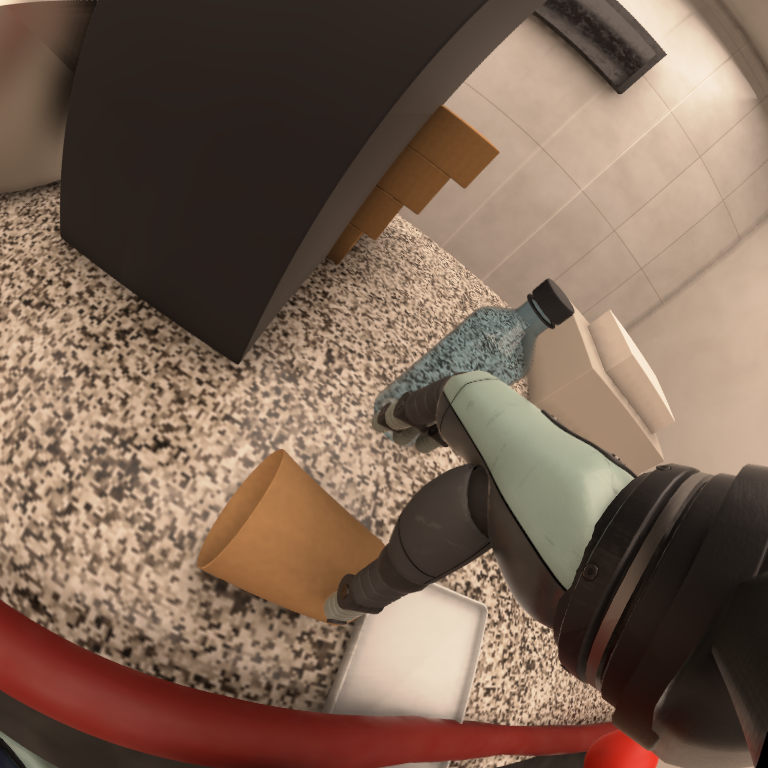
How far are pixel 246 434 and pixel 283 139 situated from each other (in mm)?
204

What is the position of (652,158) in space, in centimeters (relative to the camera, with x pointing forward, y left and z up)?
(109.0, -134.7, 113.1)

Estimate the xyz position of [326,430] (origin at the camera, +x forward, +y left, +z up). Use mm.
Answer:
(296, 50, -40)

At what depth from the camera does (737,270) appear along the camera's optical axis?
1117 millimetres

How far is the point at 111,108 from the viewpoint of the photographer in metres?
0.125

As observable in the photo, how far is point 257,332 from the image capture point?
0.265 m

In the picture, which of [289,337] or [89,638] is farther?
[289,337]

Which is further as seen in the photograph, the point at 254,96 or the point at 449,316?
the point at 449,316

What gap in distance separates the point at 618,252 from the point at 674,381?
2.494 feet

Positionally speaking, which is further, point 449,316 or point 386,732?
point 449,316

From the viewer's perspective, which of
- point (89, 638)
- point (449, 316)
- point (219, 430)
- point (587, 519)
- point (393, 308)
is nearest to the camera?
point (587, 519)

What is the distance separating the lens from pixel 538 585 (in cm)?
6.3

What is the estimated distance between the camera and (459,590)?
28.2 cm

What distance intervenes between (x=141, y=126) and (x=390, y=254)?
432 mm

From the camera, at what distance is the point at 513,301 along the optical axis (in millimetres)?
1907

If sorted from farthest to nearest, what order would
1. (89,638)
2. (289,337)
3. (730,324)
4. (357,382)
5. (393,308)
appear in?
(730,324) > (393,308) > (357,382) > (289,337) > (89,638)

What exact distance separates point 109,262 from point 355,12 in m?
0.268

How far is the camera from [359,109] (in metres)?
0.126

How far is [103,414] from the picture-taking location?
0.186 meters

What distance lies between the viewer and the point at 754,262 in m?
1.008

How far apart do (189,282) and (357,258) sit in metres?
0.290

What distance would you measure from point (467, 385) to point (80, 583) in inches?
9.63

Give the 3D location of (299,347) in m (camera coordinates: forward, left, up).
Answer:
(0.325, 0.082, 0.035)
